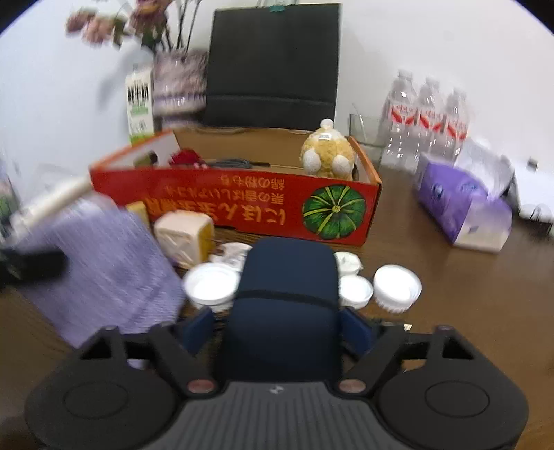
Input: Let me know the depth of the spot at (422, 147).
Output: ~44.3 centimeters.
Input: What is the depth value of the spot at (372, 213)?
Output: ~22.4 centimeters.
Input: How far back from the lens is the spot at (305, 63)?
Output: ~35.7 centimeters.
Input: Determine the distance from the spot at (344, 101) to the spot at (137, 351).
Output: ~56.0 centimeters.
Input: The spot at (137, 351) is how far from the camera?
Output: ~7.6 centimeters.
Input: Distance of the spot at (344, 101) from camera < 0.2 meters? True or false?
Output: False.
